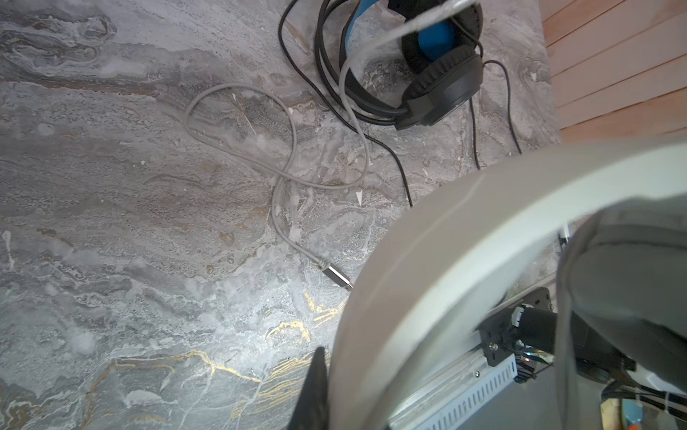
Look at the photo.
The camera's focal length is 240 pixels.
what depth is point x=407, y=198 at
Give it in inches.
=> ~14 in
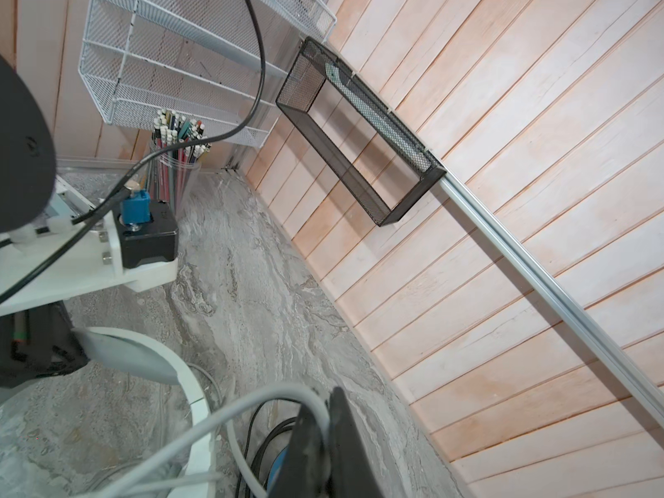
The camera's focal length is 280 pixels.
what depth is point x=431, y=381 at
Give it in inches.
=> ~26 in
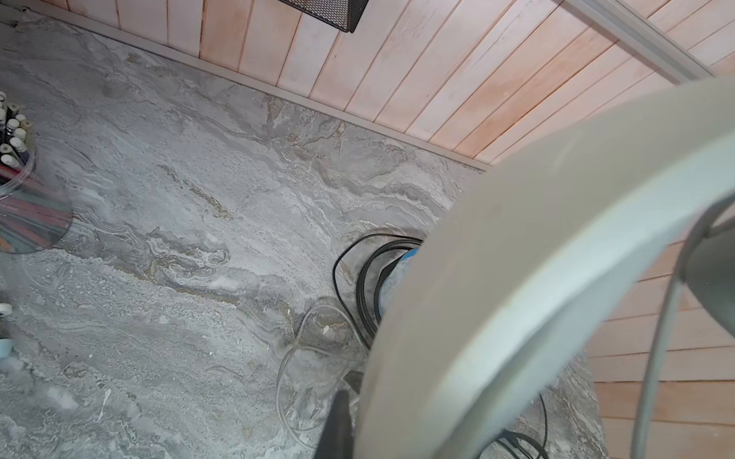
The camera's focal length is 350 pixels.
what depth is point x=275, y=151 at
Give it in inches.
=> ~23 in
